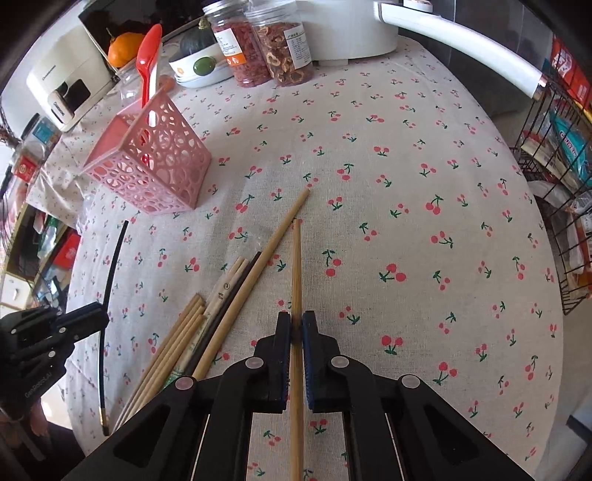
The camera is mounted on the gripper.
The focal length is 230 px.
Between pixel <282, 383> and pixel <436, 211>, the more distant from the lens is pixel <436, 211>.
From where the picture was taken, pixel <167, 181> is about 6 inches away.
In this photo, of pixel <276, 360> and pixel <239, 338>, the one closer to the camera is pixel <276, 360>.
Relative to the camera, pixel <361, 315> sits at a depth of 5 inches.
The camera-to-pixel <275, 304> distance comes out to 6 inches.
